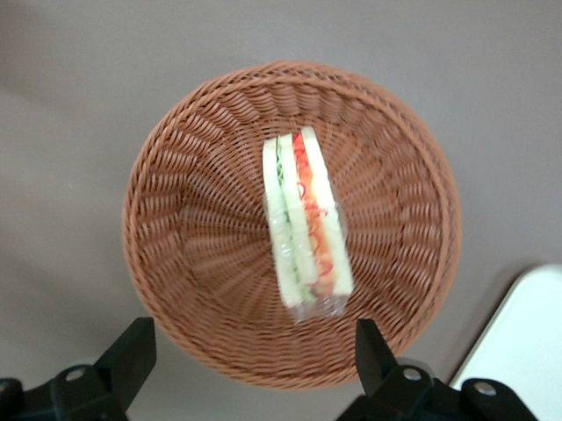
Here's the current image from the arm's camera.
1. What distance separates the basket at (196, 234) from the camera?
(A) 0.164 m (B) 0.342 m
(B)
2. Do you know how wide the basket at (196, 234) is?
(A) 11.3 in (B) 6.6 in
(A)
